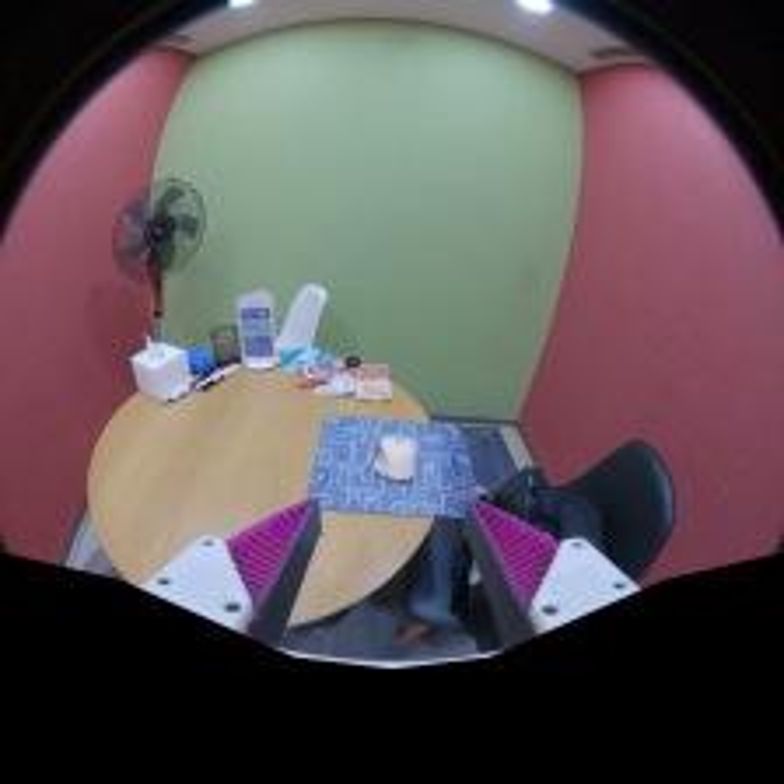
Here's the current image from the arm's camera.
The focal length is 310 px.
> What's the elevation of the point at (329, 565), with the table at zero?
0.0cm
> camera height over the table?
39.9cm
